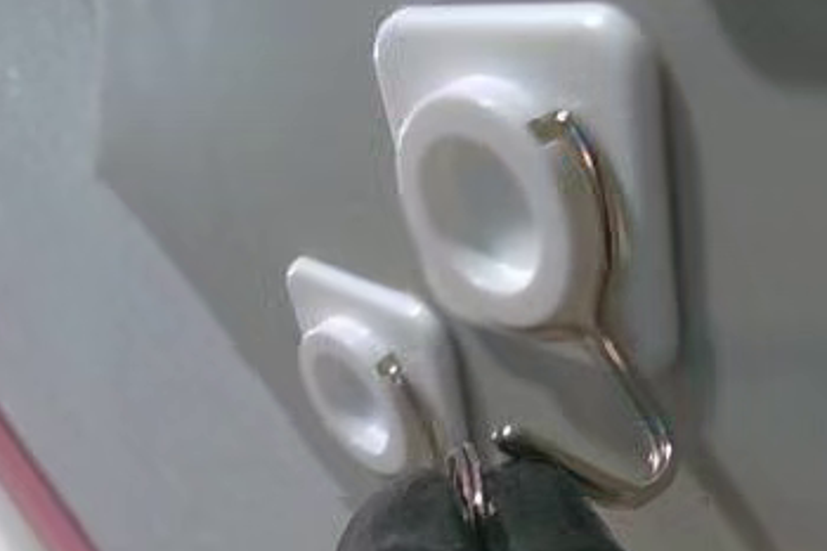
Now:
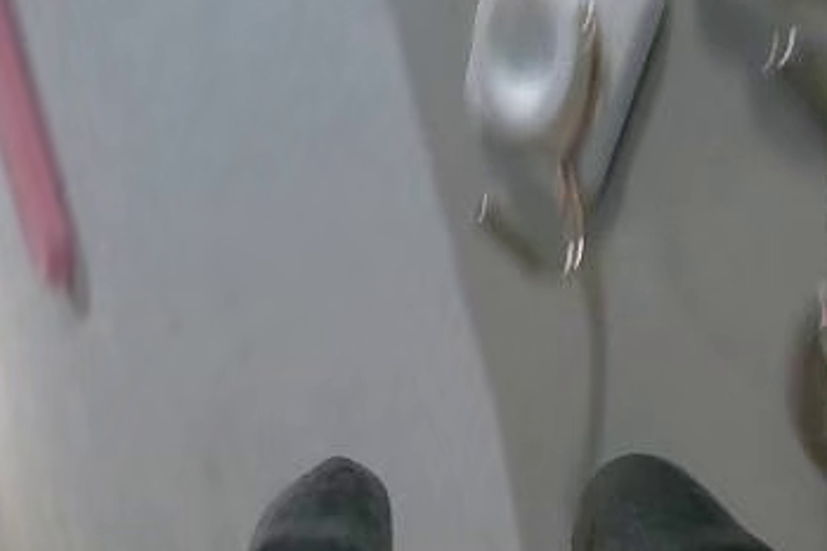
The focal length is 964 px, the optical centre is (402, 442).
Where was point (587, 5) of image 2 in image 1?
[382, 356]
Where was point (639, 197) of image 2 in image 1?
hidden
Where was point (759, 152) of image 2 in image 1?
[587, 454]
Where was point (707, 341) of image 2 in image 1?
out of view
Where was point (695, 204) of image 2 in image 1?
hidden
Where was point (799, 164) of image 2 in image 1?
[623, 466]
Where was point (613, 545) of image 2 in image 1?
on the gripper
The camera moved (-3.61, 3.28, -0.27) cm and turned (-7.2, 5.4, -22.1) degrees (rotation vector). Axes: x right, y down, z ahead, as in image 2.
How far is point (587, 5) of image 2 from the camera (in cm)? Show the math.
Match in image 1: (382, 356)
Lens distortion: small
With the camera's turn undone = (382, 356) rotated by (7.2, -5.4, 22.1) degrees = (350, 215)
Shift in x = 350 − 587 = -237 px
Pixels from centre = 350 − 402 = -52 px
Depth = (focal length × move right − pixels from centre × move ahead) / shift = (964 × (-3.61) − (-52) × (-0.27)) / (-237) = (-3480.04 − 14.04) / (-237) = -3494.08 / (-237) = 14.7 cm
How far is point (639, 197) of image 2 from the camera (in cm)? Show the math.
Match in image 1: hidden, so can't triangulate
Estimated depth ≈ 15.8 cm
